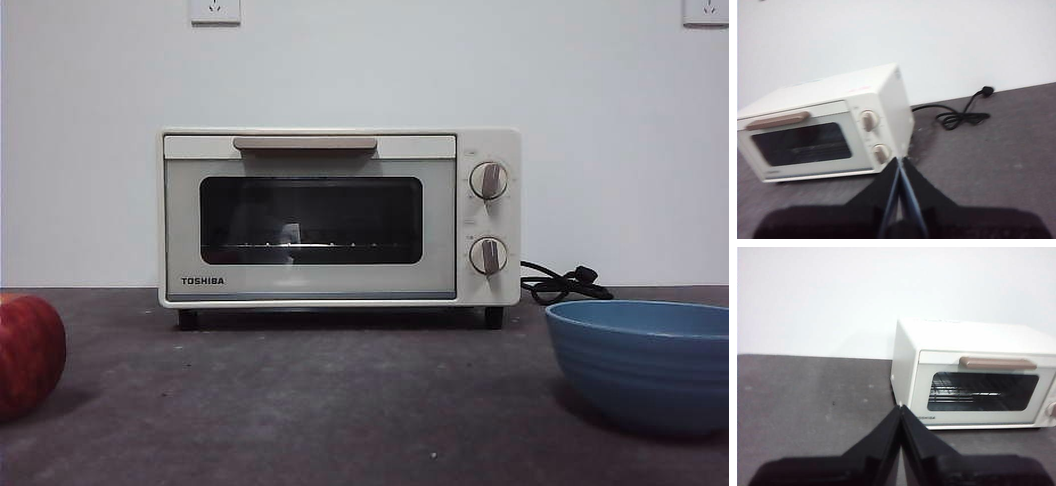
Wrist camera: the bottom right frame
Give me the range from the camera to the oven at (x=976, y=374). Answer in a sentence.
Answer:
It's roughly 16.8 inches from the lens.
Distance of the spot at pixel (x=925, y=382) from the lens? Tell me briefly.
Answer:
Looks like 16.3 inches.
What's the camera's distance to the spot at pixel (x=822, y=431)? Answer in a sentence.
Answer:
The camera is 18.0 inches from the spot at pixel (x=822, y=431).
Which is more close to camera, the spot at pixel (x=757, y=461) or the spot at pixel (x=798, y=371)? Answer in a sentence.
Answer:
The spot at pixel (x=757, y=461) is the nearer one.
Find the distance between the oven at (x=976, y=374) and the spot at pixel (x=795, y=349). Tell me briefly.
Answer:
roughly 23.3 inches
